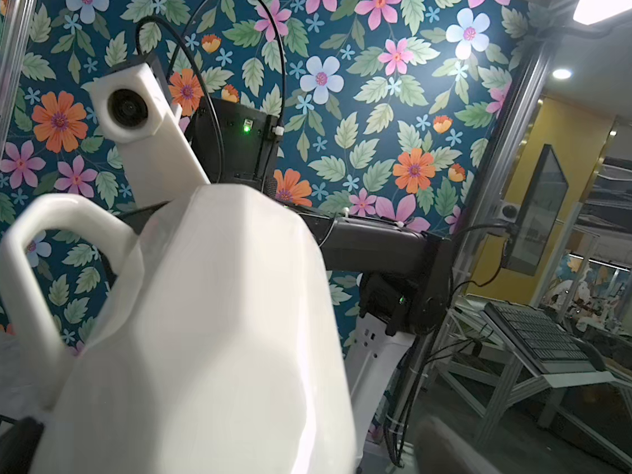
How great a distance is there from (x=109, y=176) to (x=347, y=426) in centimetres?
80.2

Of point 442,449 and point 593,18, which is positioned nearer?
point 442,449

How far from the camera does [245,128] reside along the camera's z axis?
0.30m

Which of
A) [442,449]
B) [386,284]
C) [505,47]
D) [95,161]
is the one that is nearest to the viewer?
[442,449]

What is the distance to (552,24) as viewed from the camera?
0.80 metres

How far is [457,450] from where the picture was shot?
3.59 inches

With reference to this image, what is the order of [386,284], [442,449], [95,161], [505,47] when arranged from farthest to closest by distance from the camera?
[505,47] → [95,161] → [386,284] → [442,449]

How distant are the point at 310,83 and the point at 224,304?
0.78 metres

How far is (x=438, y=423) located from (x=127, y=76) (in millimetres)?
188

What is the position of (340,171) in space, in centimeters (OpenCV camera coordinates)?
(4.1, -13.3, 84.1)

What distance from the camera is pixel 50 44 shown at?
66.6 centimetres

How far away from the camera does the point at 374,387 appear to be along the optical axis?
1.688 ft

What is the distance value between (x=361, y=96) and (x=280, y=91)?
0.17 meters

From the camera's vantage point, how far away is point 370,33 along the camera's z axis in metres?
0.80

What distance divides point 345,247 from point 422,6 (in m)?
0.63

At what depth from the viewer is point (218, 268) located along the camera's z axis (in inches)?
3.77

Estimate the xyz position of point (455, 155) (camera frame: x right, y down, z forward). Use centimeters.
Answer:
(28.5, -16.7, 88.9)

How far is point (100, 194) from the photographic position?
28.89 inches

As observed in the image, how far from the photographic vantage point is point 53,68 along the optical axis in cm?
67.5

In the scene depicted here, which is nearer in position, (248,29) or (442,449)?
(442,449)

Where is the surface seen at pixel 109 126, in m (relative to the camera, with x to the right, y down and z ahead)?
(-0.112, -0.056, 0.182)

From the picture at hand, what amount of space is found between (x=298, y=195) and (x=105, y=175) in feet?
1.39

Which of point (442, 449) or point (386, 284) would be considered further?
point (386, 284)
